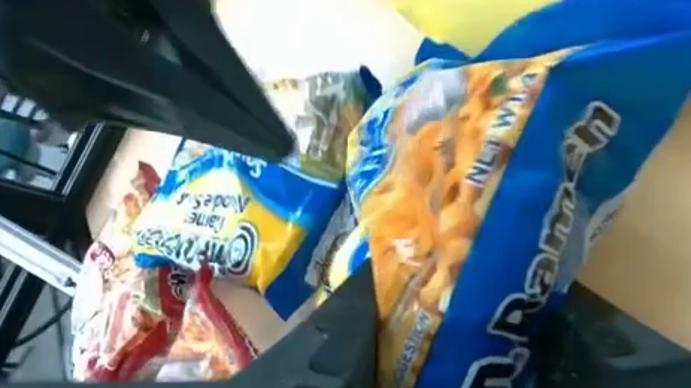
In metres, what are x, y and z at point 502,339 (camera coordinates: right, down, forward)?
(0.024, 0.022, 0.072)

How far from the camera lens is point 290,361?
62 millimetres

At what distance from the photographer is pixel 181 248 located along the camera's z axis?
21.1cm

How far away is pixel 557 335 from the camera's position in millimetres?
70

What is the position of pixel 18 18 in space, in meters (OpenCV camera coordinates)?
(-0.085, -0.046, 0.136)

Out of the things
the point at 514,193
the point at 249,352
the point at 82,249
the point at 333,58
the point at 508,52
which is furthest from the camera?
the point at 82,249

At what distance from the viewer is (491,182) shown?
0.07 meters

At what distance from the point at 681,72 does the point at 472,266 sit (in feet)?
0.15

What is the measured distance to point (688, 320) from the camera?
110 mm

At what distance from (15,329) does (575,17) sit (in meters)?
0.57

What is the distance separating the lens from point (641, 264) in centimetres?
12.2

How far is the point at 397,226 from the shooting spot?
86 mm

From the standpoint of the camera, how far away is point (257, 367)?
0.199 feet

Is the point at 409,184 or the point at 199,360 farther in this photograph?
the point at 199,360

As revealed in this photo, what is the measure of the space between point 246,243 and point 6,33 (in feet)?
0.32

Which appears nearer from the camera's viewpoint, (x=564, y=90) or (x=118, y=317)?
(x=564, y=90)

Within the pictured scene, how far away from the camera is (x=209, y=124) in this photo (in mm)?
150

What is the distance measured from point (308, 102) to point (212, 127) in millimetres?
51

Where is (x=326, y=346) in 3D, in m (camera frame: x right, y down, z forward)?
(-0.002, 0.020, 0.065)

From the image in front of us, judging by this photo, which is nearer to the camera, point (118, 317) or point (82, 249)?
point (118, 317)

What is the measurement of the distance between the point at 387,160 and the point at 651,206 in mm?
81

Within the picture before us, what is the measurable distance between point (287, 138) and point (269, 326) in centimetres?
10.1

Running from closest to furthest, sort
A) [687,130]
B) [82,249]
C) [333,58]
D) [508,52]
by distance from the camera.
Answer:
[508,52]
[687,130]
[333,58]
[82,249]
